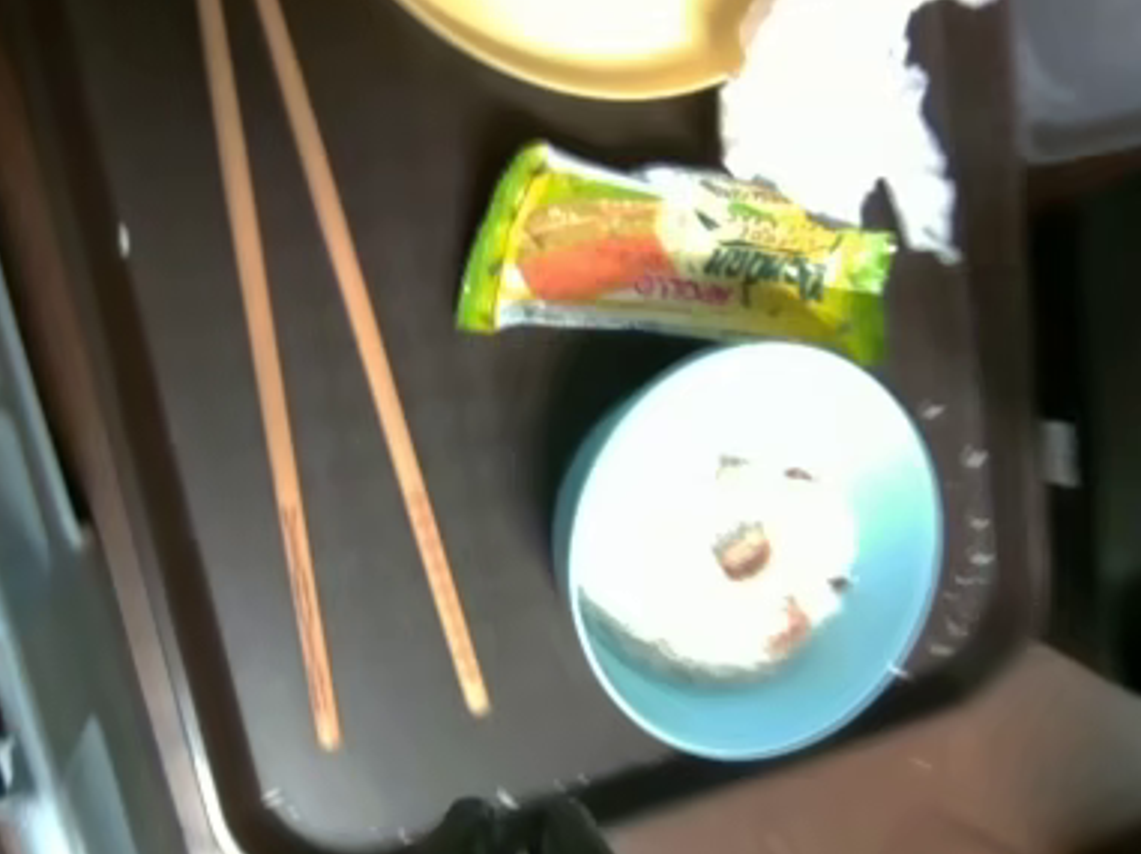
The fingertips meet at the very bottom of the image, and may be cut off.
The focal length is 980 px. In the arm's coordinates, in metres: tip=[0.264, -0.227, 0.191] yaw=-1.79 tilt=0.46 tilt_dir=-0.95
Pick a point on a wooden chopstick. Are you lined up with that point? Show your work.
Wooden chopstick: at (324, 190)
Spot straight below the gripper: (290, 546)
Gap right in the image ~ 0.011 m
Gap up in the image ~ 0.100 m
Image right, in the arm's axes = (cos(yaw), sin(yaw)) = (cos(-1.79), sin(-1.79)) = (-0.217, -0.976)
Image up, in the arm's axes = (-sin(yaw), cos(yaw)) = (0.976, -0.217)
Move = gap right * image right + gap up * image up = 0.011 * (-0.217, -0.976) + 0.100 * (0.976, -0.217) = (0.095, -0.032) m
New position = tip + move = (0.264, -0.227) + (0.095, -0.032) = (0.359, -0.259) m
Distance to move = sqrt(0.095**2 + (-0.032)**2) = 0.100 m
Lined up (within 0.02 m)? 0.100 >= 0.02, so no
